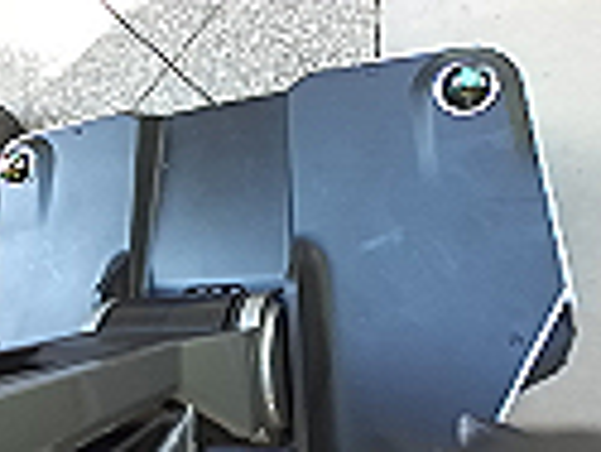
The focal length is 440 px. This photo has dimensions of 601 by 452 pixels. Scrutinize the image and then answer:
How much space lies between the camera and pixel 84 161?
20.97 inches

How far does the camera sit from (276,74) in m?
0.78

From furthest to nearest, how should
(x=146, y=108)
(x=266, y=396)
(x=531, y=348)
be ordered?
(x=146, y=108)
(x=531, y=348)
(x=266, y=396)

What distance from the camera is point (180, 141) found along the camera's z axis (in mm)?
545

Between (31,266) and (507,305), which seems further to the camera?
(31,266)

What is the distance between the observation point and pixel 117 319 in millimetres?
368

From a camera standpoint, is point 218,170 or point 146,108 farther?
point 146,108

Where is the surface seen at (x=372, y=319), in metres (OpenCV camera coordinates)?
(0.066, 0.087, 0.406)

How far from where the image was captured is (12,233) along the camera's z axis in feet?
1.74

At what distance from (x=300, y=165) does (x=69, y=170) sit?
11.98 inches

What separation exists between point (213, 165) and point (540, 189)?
344 millimetres

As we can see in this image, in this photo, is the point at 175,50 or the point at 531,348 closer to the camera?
the point at 531,348

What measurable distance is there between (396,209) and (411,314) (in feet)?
0.33

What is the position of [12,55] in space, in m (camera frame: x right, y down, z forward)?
(-0.647, -0.385, 0.927)

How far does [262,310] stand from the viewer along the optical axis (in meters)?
0.35

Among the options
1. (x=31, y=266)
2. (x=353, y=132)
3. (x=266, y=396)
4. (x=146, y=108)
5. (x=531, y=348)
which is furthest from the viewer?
(x=146, y=108)

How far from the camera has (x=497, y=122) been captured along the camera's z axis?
423mm

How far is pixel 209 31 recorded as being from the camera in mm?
819

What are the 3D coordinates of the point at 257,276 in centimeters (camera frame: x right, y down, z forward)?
(-4.7, 5.5, 46.6)

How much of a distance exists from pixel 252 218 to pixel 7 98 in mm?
779

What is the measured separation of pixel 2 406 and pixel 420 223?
35.7 cm

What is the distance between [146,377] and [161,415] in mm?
45

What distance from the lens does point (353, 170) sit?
17.42 inches
